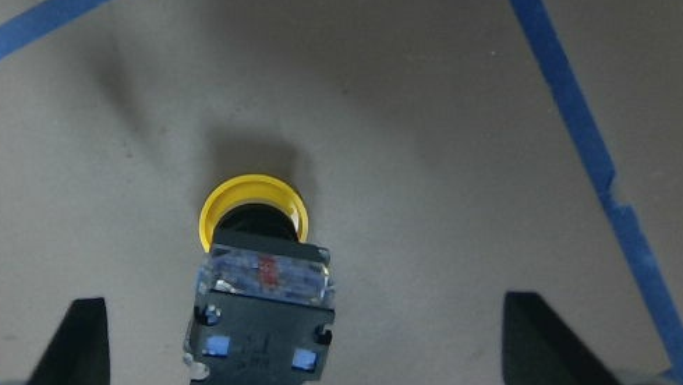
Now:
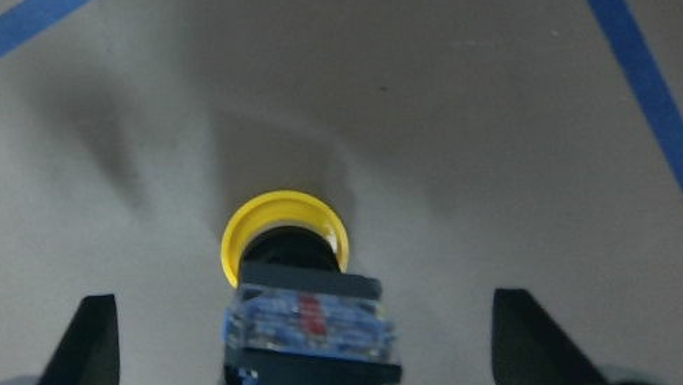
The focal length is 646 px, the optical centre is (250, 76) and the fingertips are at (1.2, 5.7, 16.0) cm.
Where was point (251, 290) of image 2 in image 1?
[221, 249]
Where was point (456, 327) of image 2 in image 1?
[398, 299]
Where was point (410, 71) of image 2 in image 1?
[369, 79]
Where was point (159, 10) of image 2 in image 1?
[159, 16]
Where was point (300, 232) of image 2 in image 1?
[267, 209]
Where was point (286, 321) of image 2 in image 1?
[246, 273]
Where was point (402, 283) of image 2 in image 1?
[353, 259]
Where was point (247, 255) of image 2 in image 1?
[220, 225]
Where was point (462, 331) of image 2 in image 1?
[403, 303]
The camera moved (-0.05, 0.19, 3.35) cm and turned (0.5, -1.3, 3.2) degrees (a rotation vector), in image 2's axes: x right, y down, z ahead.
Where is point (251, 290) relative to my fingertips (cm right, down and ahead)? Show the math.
Same point in image 1: (221, 249)
Lens distortion: small
Corrected for the turn = (221, 249) rotated by (-0.5, 1.3, -3.2) degrees = (245, 256)
Disparity in y = 256 - 290 = -34 px
Pixels from centre = 256 - 76 = 180 px
Depth = (focal length · move down - pixels from centre · move ahead) / disparity = (646 · 0.19 - 180 · 3.35) / (-34) = (122.74 - 603) / (-34) = -480.26 / (-34) = 14.1 cm
Right of the camera = (x - centre x) · depth / focal length = (251 - 250) · 14.1 / 646 = 0.0 cm
Down from the camera = (y - centre y) · depth / focal length = (290 - 76) · 14.1 / 646 = 4.7 cm
Offset = (right, down, depth) - fingertips = (0.0, 4.7, 14.1) - (1.2, 5.7, 16.0) = (-1.2, -1.0, -1.9) cm
Is that point where the fingertips would close? maybe
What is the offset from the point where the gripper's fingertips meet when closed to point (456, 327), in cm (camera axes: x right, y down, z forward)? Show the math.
Same point in image 1: (398, 299)
Lens distortion: small
Corrected for the turn = (398, 299) rotated by (-0.5, 1.3, -3.2) degrees = (426, 298)
Disparity in x = 426 - 456 = -30 px
Pixels from centre = 426 - 250 = 176 px
Depth = (focal length · move right - pixels from centre · move ahead) / disparity = (646 · (-0.05) - 176 · 3.35) / (-30) = (-32.3 - 589.6) / (-30) = -621.9 / (-30) = 20.7 cm
Right of the camera = (x - centre x) · depth / focal length = (456 - 250) · 20.7 / 646 = 6.6 cm
Down from the camera = (y - centre y) · depth / focal length = (327 - 76) · 20.7 / 646 = 8.0 cm
Offset = (right, down, depth) - fingertips = (6.6, 8.0, 20.7) - (1.2, 5.7, 16.0) = (5.4, 2.3, 4.7) cm
Is that point where the fingertips would close? no
